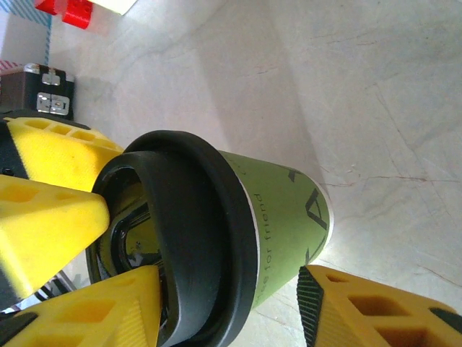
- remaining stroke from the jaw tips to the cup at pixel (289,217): 2.1 centimetres
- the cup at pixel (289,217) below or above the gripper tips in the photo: above
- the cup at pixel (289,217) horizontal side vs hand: right
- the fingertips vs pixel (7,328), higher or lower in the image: higher
